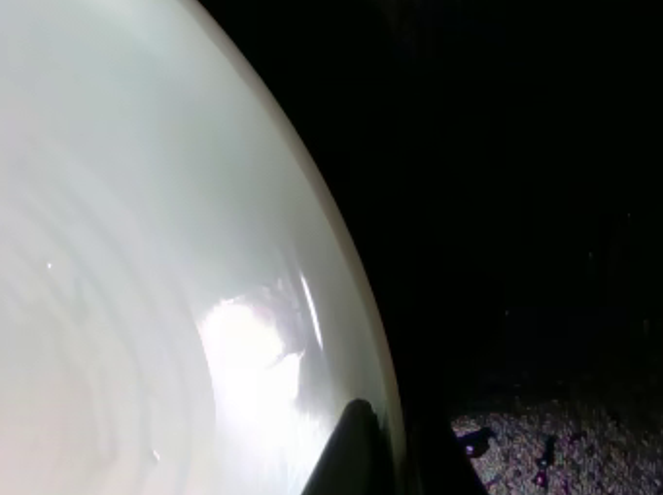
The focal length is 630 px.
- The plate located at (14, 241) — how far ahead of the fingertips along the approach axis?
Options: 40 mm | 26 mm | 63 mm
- 26 mm
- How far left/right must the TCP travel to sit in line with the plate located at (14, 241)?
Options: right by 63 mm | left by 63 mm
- left by 63 mm
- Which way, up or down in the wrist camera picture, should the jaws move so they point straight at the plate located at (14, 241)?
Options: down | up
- up
